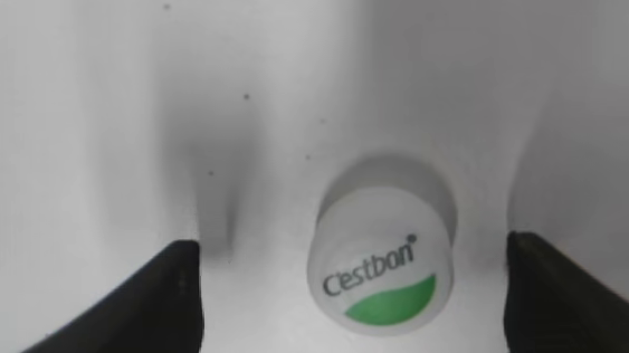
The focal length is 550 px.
Required end-effector translation to the white cap near [384, 259]?
Answer:
6 millimeters right, 8 millimeters up and 4 millimeters back
